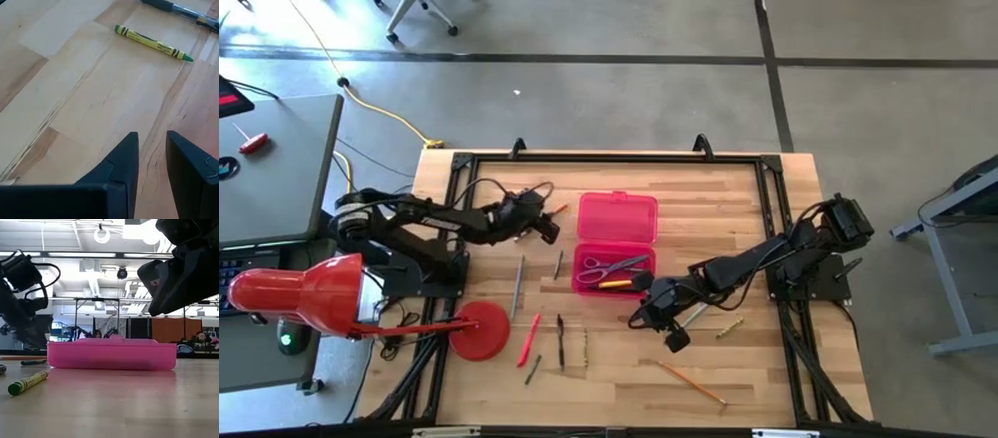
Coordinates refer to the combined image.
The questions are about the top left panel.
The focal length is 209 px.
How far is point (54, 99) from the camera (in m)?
0.19
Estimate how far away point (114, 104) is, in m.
0.20
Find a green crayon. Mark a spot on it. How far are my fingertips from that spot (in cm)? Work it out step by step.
Where the fingertips would meet: at (151, 140), depth ~ 10.9 cm
Green crayon: at (153, 43), depth ~ 22.5 cm
Ahead = object depth - fingertip depth = 22.5 - 10.9 = 11.6 cm
Right of the fingertips ~ 1.4 cm
Down from the fingertips ~ -8.5 cm
Distance = sqrt(ahead**2 + right**2 + down**2) = sqrt(11.6**2 + 1.4**2 + (-8.5)**2) = 14.4 cm
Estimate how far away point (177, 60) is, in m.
0.23
